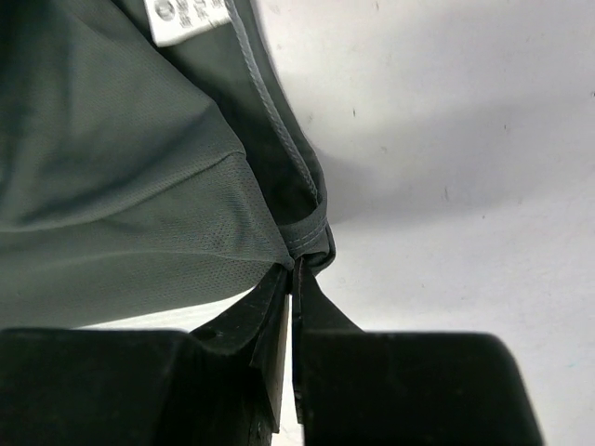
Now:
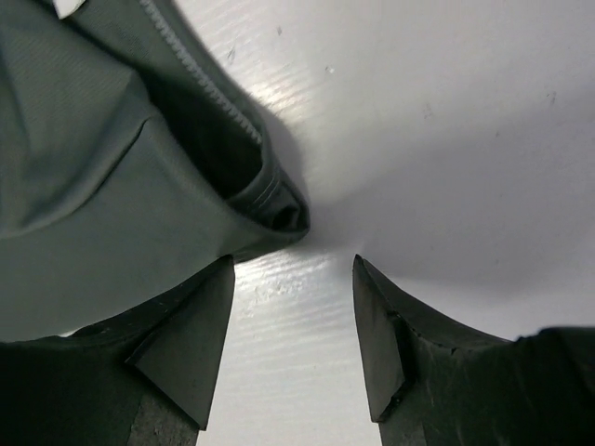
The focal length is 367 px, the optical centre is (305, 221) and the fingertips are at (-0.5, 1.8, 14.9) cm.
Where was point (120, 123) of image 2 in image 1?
[196, 147]
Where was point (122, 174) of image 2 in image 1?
[178, 196]
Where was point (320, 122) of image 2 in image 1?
[367, 184]
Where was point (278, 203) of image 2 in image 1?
[316, 247]
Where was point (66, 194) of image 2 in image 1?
[96, 201]
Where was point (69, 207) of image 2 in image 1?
[96, 214]
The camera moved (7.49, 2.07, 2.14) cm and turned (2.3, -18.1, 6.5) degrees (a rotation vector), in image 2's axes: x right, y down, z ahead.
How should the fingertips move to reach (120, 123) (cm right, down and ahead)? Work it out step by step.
Match in image 1: (196, 147)
Lens distortion: small
Corrected for the turn = (196, 147) rotated by (-2.3, 18.1, -6.5) degrees = (309, 171)
Shift in x = 309 - 120 = 189 px
Pixels from centre = 309 - 305 = 4 px
Depth = (focal length * move right - pixels from centre * move ahead) / shift = (367 * 7.49 - 4 * 2.14) / 189 = (2748.83 - 8.56) / 189 = 2740.27 / 189 = 14.5 cm
Right of the camera = (x - centre x) * depth / focal length = (120 - 305) * 14.5 / 367 = -7.3 cm
Down from the camera = (y - centre y) * depth / focal length = (123 - 221) * 14.5 / 367 = -3.9 cm
From the fingertips = (right, down, depth) - fingertips = (-7.3, -3.9, 14.5) - (-0.5, 1.8, 14.9) = (-6.8, -5.7, -0.4) cm
If I closed now, would that point be between the fingertips? no
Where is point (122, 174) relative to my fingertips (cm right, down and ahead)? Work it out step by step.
Match in image 1: (178, 196)
Lens distortion: small
Corrected for the turn = (178, 196) rotated by (-2.3, 18.1, -6.5) degrees = (297, 219)
Shift in x = 297 - 122 = 175 px
Pixels from centre = 297 - 305 = -8 px
Depth = (focal length * move right - pixels from centre * move ahead) / shift = (367 * 7.49 - (-8) * 2.14) / 175 = (2748.83 - (-17.12)) / 175 = 2765.95 / 175 = 15.8 cm
Right of the camera = (x - centre x) * depth / focal length = (122 - 305) * 15.8 / 367 = -7.9 cm
Down from the camera = (y - centre y) * depth / focal length = (174 - 221) * 15.8 / 367 = -2.0 cm
From the fingertips = (right, down, depth) - fingertips = (-7.9, -2.0, 15.8) - (-0.5, 1.8, 14.9) = (-7.4, -3.8, 0.9) cm
If I closed now, would that point be between the fingertips? no
